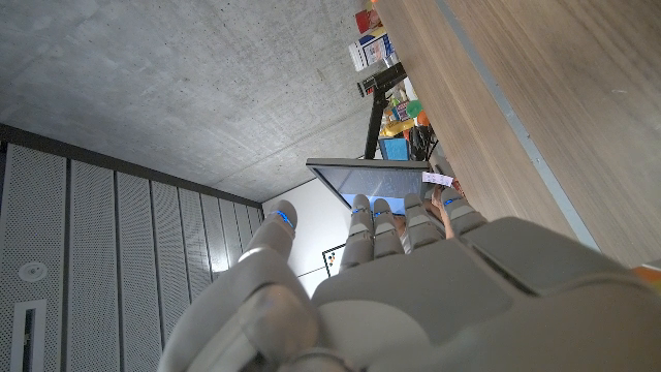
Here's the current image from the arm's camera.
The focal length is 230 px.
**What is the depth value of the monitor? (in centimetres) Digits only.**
66.9

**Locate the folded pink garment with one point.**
No folded pink garment visible

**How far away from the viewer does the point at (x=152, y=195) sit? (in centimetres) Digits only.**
149.8

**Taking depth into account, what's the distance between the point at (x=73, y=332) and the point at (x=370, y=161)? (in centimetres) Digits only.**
137.2

